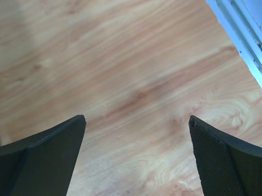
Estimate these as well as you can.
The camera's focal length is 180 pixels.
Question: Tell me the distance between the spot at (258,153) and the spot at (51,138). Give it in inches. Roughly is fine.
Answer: Somewhere around 4 inches.

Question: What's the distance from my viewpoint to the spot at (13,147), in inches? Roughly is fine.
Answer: 3 inches from the camera.

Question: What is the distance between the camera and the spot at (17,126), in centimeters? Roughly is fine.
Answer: Roughly 26 centimeters.

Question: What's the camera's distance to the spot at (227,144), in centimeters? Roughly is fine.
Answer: Its depth is about 8 centimeters.

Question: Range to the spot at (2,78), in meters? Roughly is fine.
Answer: Close to 0.27 meters.

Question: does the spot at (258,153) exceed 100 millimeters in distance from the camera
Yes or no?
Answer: no

